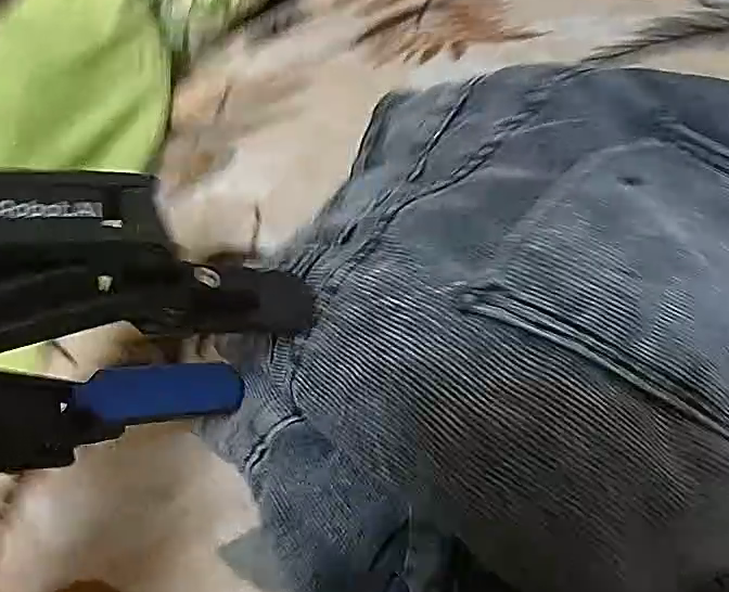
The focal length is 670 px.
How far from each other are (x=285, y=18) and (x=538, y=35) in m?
0.256

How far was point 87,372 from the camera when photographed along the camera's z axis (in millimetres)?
334

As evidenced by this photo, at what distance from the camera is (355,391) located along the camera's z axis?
6.62 inches

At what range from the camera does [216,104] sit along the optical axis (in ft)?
1.593

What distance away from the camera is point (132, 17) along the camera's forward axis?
504 millimetres

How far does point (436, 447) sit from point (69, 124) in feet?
1.341

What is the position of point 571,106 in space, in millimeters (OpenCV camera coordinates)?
(69, -69, 224)

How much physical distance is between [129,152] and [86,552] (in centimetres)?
30.0

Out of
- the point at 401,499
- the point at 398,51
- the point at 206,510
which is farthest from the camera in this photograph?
the point at 398,51

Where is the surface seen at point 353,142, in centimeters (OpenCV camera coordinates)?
(-0.9, -8.4, 36.3)

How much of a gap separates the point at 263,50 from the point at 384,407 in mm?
429

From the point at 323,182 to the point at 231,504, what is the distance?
17.9 cm

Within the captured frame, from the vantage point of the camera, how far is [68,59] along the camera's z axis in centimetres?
45.6

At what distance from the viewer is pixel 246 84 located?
19.08 inches

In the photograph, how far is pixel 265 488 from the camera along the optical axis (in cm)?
18.4

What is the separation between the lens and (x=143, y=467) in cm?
26.3

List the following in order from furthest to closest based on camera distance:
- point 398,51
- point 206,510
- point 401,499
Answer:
point 398,51 > point 206,510 > point 401,499

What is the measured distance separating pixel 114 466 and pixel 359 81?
0.268m

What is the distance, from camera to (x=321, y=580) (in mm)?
169

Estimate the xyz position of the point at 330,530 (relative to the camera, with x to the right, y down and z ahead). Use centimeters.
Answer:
(-1.1, 6.1, 16.8)

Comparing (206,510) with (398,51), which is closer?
(206,510)

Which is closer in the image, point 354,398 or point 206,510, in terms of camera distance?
point 354,398

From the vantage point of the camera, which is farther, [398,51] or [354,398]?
[398,51]
